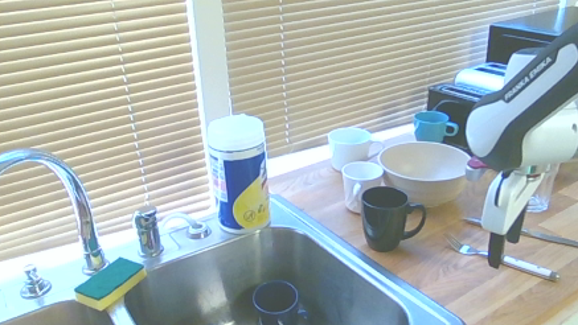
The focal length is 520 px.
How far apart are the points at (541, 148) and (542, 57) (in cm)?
13.1
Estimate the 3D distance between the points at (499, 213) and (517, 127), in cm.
19.1
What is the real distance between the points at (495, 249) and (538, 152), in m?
0.239
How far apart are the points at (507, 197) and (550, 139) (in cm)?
13.2
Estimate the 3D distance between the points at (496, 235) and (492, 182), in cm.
10.2
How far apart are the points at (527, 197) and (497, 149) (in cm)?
23.4
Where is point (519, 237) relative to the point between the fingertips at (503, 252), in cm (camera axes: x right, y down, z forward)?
3.4, -2.4, 1.5
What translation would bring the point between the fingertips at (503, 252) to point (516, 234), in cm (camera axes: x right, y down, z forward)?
3.0, -2.8, 1.6
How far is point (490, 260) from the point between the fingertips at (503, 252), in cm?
5.0
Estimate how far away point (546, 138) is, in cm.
62.8
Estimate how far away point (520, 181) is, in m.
0.756
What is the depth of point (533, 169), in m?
0.755
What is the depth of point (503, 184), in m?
0.738
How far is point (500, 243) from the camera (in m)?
0.807
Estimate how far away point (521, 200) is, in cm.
79.1
